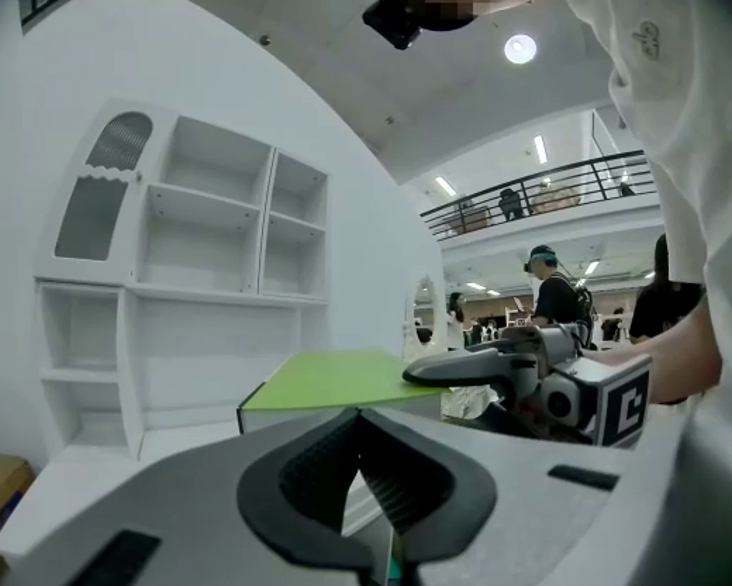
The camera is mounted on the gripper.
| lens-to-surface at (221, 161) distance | 0.76 m. |
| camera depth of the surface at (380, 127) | 3.95 m. |
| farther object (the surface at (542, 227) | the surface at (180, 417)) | The surface at (542, 227). |
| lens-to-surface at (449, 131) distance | 3.64 m. |
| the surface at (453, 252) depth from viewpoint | 3.87 m. |
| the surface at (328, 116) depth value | 1.39 m. |
